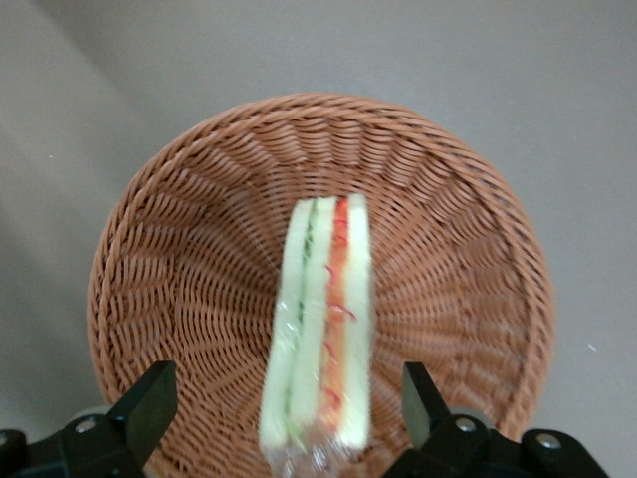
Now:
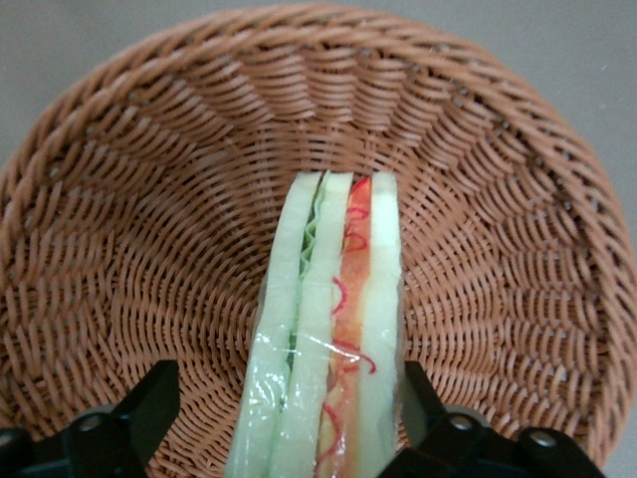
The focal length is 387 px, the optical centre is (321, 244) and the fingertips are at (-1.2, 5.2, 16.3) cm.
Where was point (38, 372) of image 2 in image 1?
[131, 357]
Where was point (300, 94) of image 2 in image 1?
[294, 147]
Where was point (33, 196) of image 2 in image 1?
[127, 233]
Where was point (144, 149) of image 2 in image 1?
[193, 195]
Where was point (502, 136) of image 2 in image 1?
[432, 162]
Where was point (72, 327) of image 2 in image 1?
[150, 325]
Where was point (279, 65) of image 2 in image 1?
[278, 132]
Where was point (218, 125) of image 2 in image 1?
[241, 174]
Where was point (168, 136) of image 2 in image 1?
[209, 185]
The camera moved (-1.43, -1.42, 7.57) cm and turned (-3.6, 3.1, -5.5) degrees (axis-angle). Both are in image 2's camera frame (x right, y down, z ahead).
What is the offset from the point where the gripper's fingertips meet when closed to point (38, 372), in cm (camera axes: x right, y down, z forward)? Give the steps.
Match in image 1: (131, 357)
Lens distortion: small
With the camera's turn undone = (131, 357) rotated by (3.6, -3.1, 5.5) degrees = (98, 314)
Parallax in x = 98 − 38 = 60 px
Pixels from centre = 98 − 321 = -223 px
Depth = (focal length × move right − pixels from centre × move ahead) ÷ parallax = (387 × (-1.43) − (-223) × 7.57) ÷ 60 = (-553.41 − (-1688.11)) ÷ 60 = 1134.7 ÷ 60 = 18.9 cm
Right of the camera ≈ -13.9 cm
Down from the camera ≈ 6.4 cm
Offset = (right, down, depth) − fingertips = (-13.9, 6.4, 18.9) − (-1.2, 5.2, 16.3) = (-12.7, 1.2, 2.6) cm
Would the fingertips close on that exact spot? no
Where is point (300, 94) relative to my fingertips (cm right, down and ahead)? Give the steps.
Match in image 1: (294, 147)
Lens distortion: small
With the camera's turn undone = (294, 147) rotated by (3.6, -3.1, 5.5) degrees = (283, 117)
Parallax in y = 117 − 94 = 23 px
Pixels from centre = 117 − 244 = -127 px
Depth = (focal length × move down − pixels from centre × move ahead) ÷ parallax = (387 × (-1.42) − (-127) × 7.57) ÷ 23 = (-549.54 − (-961.39)) ÷ 23 = 411.85 ÷ 23 = 17.9 cm
Right of the camera = (x − centre x) × depth ÷ focal length = (300 − 321) × 17.9 ÷ 387 = -1.0 cm
Down from the camera = (y − centre y) × depth ÷ focal length = (94 − 244) × 17.9 ÷ 387 = -6.9 cm
Offset = (right, down, depth) − fingertips = (-1.0, -6.9, 17.9) − (-1.2, 5.2, 16.3) = (0.2, -12.1, 1.6) cm
Would the fingertips close on that exact spot? no
